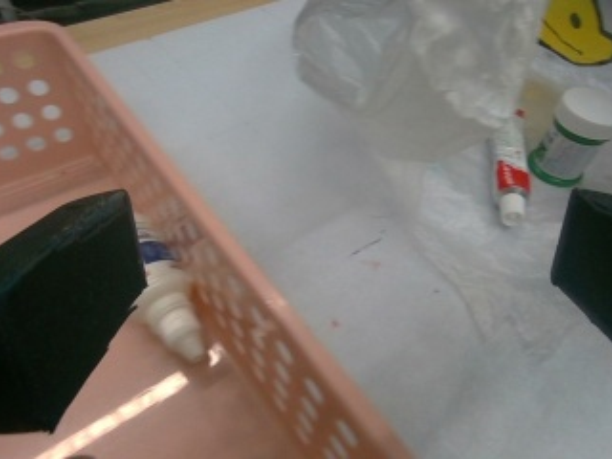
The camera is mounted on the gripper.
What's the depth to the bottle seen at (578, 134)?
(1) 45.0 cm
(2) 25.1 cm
2
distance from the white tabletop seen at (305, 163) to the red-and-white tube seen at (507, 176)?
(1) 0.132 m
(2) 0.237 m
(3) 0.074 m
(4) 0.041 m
1
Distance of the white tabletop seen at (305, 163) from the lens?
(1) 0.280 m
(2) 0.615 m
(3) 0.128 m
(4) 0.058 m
1
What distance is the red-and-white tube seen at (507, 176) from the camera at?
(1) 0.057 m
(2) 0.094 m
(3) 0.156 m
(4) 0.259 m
4
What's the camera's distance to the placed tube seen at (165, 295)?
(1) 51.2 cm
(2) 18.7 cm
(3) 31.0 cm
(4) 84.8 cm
2
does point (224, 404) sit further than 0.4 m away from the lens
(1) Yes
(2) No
2
